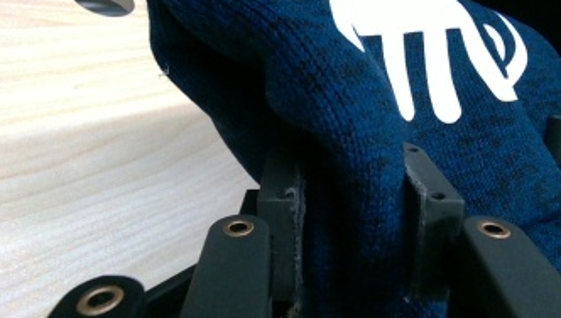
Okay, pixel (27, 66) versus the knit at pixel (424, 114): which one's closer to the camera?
knit at pixel (424, 114)

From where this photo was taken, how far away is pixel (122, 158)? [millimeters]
253

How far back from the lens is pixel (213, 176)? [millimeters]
275

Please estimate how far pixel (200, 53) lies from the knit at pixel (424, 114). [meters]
0.071

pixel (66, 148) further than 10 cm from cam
yes

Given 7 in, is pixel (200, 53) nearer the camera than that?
yes

